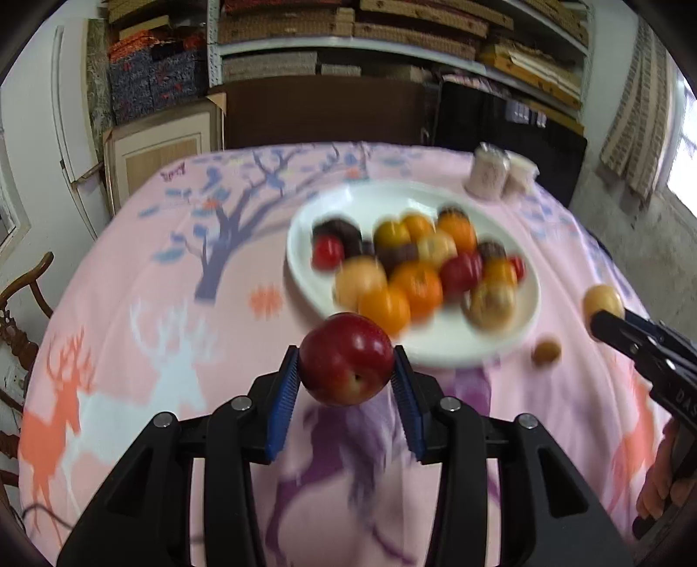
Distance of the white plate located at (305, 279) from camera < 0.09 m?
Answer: no
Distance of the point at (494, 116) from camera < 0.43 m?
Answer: no
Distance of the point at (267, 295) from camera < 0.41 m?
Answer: yes
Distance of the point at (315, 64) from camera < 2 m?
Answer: yes
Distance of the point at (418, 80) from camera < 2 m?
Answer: yes
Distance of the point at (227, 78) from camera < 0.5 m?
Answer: no
